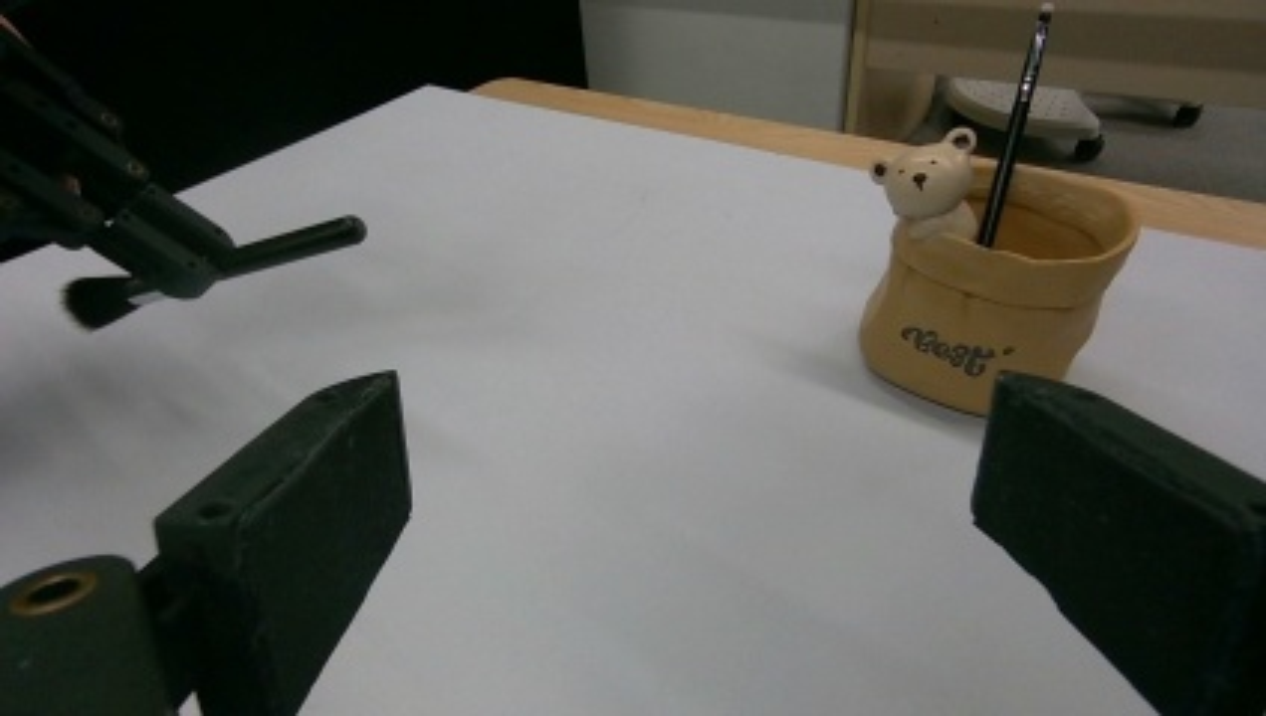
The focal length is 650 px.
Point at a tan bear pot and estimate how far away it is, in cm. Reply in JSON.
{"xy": [983, 311], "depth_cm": 22.8}
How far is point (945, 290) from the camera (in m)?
0.234
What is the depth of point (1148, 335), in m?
0.285
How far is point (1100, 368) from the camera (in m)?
0.274
